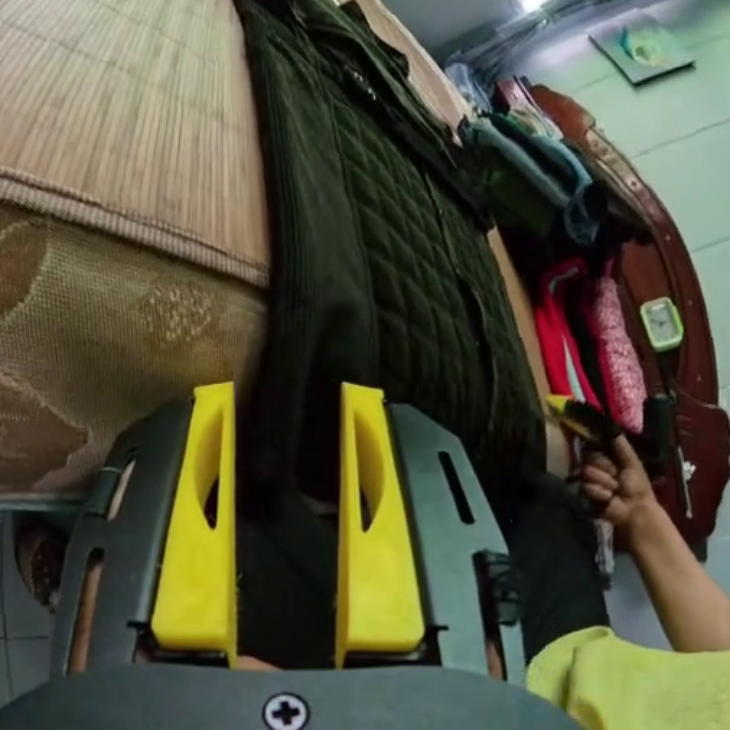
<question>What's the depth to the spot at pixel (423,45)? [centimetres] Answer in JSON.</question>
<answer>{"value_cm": 202}</answer>
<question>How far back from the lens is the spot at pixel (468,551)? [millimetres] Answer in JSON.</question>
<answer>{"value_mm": 77}</answer>
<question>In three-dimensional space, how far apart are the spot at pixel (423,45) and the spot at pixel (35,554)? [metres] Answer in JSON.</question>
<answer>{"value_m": 2.81}</answer>
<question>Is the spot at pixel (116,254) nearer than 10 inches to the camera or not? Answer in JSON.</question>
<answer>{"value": true}</answer>
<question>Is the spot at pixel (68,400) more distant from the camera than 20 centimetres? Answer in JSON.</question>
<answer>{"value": false}</answer>
